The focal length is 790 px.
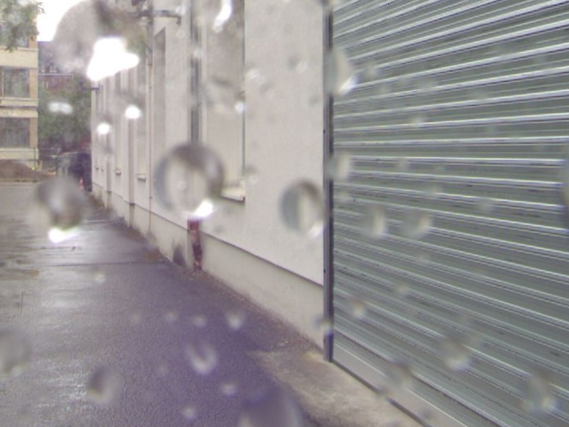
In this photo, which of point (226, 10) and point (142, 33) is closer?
point (226, 10)

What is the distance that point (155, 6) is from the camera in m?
12.6

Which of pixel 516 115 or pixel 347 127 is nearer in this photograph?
pixel 516 115

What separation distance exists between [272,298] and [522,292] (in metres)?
3.78

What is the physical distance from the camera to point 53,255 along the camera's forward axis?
11.9 m

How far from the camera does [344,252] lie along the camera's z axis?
579 centimetres

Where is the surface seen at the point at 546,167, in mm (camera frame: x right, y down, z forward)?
(1097, -201, 3686)

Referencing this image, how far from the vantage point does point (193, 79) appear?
1006 cm

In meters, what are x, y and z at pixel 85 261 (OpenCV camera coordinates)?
(-2.89, 0.69, 11.19)

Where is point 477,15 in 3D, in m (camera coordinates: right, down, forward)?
(0.91, -0.93, 4.05)

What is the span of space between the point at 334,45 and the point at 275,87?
1393 millimetres

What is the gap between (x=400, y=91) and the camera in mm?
4885

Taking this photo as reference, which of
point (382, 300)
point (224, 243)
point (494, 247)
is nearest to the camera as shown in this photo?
point (494, 247)

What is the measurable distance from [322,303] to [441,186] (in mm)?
2054

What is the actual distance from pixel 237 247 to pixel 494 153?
189 inches

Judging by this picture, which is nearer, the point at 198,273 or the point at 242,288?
the point at 242,288

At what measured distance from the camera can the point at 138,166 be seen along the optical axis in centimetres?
1474

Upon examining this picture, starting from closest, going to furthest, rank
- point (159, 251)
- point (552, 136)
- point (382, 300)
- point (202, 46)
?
point (552, 136)
point (382, 300)
point (202, 46)
point (159, 251)

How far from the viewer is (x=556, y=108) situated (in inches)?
139

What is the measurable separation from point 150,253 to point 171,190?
1.30 metres

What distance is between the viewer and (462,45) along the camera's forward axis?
14.0 feet

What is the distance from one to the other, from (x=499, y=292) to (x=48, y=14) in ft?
117

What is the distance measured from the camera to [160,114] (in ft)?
41.9
